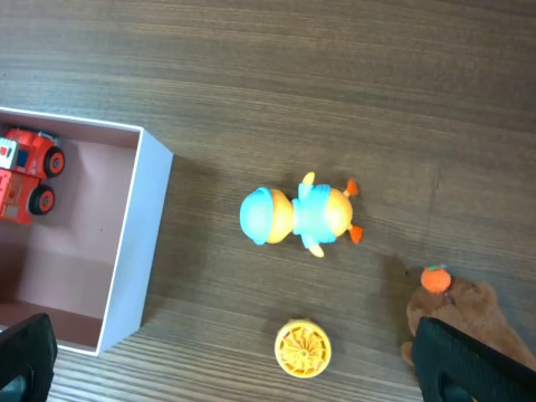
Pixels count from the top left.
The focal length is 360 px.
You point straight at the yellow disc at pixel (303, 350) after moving 2 inches to the right and 8 inches down.
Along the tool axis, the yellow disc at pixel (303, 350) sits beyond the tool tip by 7 inches.
